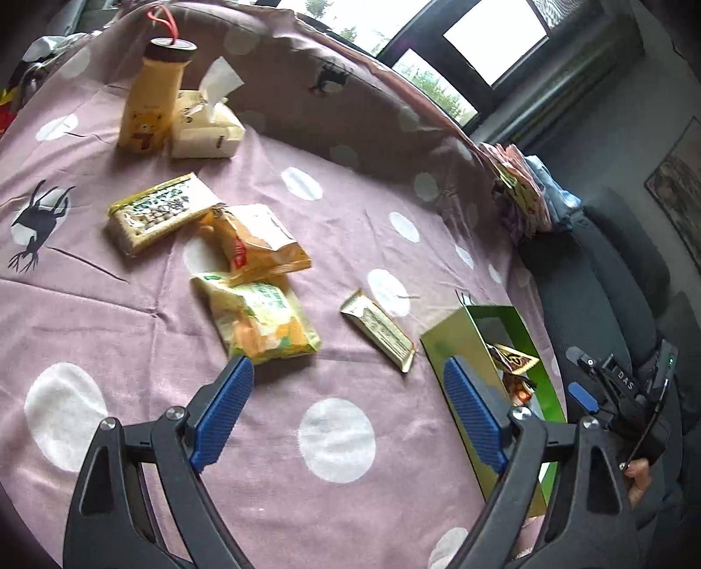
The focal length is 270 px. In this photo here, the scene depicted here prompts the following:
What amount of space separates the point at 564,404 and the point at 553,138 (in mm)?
1323

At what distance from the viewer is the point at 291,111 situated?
416mm

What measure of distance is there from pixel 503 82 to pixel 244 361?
5.508ft

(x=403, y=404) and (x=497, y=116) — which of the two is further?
(x=497, y=116)

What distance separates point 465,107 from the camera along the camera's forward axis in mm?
1180

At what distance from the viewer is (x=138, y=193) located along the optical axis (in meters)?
0.190

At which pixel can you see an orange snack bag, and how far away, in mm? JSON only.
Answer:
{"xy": [259, 245], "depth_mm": 208}

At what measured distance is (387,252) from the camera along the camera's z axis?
38.3 cm

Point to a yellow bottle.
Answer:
[151,105]

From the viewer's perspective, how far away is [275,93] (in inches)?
15.08

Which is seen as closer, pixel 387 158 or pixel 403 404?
pixel 403 404

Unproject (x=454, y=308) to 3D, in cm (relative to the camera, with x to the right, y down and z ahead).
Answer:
(16.4, 3.6, 40.6)

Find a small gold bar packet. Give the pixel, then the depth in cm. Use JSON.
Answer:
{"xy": [379, 331], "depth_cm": 26.8}

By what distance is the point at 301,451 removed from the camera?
162 mm

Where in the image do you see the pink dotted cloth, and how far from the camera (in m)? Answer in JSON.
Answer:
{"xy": [132, 333], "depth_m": 0.137}

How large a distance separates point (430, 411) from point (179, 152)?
402mm

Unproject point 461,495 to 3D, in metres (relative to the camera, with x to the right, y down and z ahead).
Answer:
(0.114, 0.218, 0.198)

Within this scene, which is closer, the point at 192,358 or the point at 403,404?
the point at 192,358

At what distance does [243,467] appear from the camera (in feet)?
0.436

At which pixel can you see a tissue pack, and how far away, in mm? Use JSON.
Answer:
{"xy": [206, 127], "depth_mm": 237}

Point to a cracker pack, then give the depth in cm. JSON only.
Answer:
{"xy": [156, 212], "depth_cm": 17.8}

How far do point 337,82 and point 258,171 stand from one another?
0.283m

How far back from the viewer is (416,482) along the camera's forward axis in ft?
0.614
